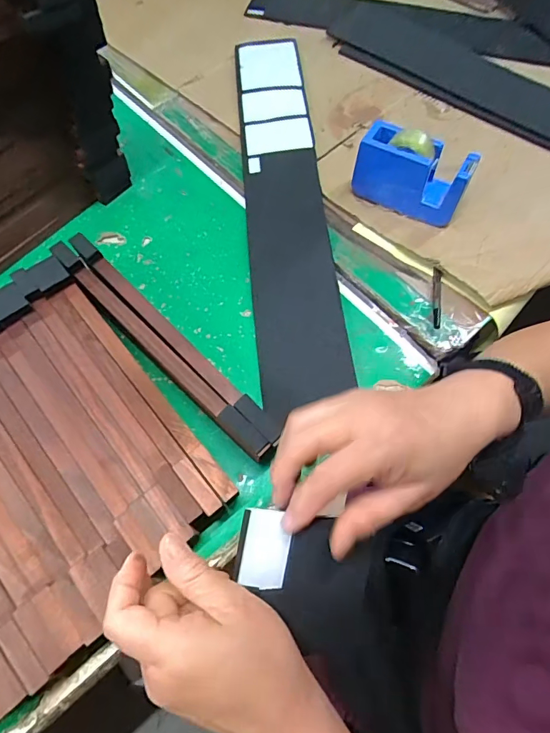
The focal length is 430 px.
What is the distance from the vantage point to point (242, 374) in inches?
18.21

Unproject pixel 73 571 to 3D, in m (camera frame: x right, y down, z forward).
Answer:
(-0.156, 0.158, 0.333)

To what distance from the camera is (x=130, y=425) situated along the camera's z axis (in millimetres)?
389

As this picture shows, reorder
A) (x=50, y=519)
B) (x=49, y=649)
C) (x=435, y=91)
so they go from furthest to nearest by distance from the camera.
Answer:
(x=435, y=91), (x=50, y=519), (x=49, y=649)

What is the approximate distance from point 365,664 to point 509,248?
47.1 cm

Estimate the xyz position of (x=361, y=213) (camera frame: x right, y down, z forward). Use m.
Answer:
(0.109, -0.195, 0.548)

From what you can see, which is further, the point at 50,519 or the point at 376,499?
the point at 50,519

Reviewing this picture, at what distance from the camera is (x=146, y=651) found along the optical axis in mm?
226

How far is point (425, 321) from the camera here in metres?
0.482

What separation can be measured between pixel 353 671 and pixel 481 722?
5.12 inches

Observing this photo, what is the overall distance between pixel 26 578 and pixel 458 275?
509 millimetres

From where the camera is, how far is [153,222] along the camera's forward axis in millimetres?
560

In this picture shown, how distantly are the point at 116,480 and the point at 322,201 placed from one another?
1.371 feet

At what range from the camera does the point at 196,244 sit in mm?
543

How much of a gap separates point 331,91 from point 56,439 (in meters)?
0.718

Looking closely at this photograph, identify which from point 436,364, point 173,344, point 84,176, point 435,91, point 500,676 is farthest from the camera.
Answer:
point 435,91

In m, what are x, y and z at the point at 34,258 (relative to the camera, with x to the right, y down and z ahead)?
(-0.305, -0.137, 0.547)

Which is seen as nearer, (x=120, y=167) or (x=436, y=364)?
(x=436, y=364)

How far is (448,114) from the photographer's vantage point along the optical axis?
2.041 ft

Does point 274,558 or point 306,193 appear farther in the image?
point 306,193

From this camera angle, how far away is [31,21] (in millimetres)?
374

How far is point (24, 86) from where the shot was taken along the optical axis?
0.422 meters
